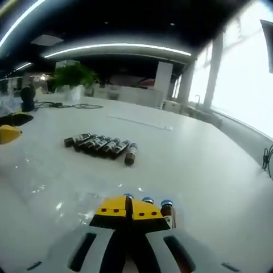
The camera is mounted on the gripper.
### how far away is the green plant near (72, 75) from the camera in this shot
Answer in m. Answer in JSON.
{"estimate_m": 0.692}

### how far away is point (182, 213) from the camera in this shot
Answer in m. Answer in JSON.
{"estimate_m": 0.130}

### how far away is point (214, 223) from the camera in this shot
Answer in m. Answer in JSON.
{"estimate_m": 0.107}

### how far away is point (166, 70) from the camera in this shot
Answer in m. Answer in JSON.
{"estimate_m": 4.404}

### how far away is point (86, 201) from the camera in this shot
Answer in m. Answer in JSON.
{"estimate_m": 0.126}

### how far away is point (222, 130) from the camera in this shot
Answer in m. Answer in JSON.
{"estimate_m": 1.302}

